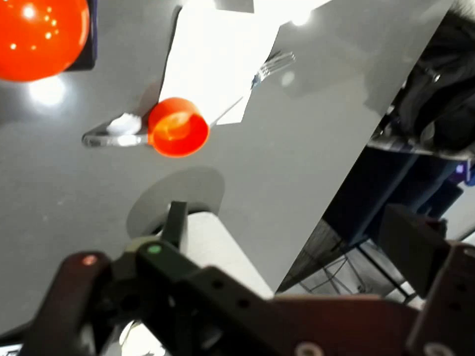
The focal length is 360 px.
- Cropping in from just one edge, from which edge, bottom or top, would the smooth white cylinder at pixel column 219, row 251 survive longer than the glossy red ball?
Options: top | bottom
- top
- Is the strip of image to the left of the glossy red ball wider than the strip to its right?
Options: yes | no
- no
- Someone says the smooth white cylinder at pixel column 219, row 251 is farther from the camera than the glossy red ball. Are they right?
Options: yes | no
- yes
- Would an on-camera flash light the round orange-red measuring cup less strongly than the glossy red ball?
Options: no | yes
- yes
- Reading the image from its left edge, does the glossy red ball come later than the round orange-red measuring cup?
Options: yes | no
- no
